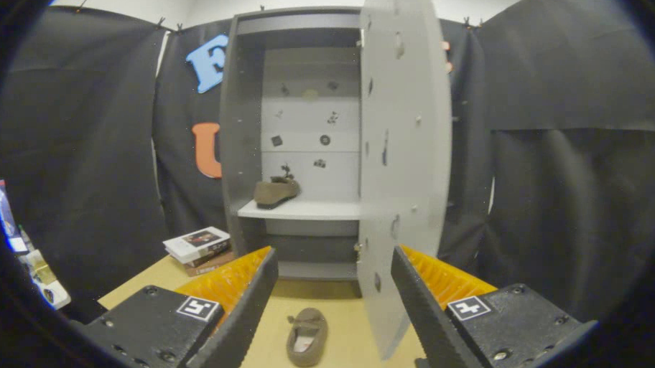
Locate the grey shoe cabinet with one point. Answer: (294, 136)
Give a pixel on a pale shelf, and its distance along the optical axis in mm. Answer: (302, 209), 657 millimetres
